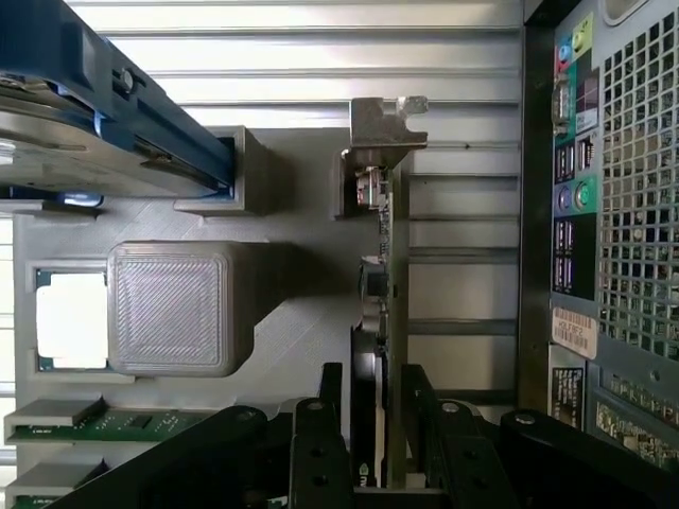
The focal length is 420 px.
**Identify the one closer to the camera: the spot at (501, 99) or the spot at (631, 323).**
The spot at (631, 323) is closer to the camera.

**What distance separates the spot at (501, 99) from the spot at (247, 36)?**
Looks like 144 millimeters.

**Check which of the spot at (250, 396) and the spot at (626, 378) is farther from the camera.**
The spot at (250, 396) sits farther back.

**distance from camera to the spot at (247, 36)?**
Looks like 230 millimeters.

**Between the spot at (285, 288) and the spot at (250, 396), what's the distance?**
roughly 63 millimeters

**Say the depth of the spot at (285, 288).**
Maybe 225 millimeters.

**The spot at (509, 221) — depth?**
Roughly 228 millimeters from the viewpoint.

